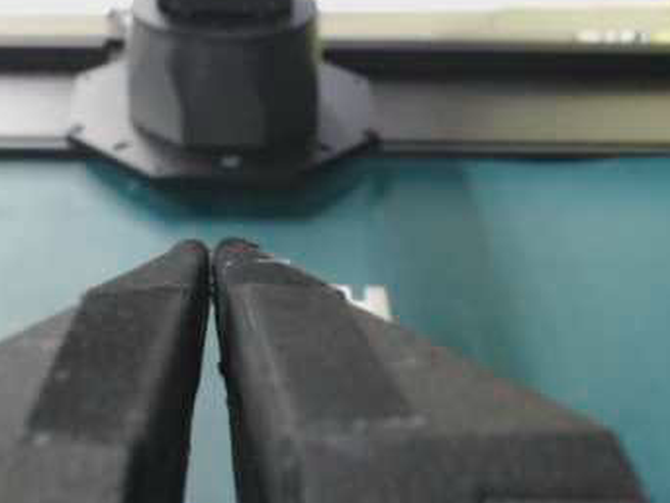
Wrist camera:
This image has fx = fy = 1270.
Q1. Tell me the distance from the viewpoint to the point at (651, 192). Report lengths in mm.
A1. Maybe 721 mm.

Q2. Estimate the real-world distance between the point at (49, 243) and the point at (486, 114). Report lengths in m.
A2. Roughly 0.293 m.

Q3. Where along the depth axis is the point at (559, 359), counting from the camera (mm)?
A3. It's about 578 mm away.

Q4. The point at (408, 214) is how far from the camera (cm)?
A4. It's roughly 68.4 cm from the lens.

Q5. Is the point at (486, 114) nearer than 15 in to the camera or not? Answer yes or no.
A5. no

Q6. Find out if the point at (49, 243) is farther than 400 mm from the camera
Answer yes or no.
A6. yes

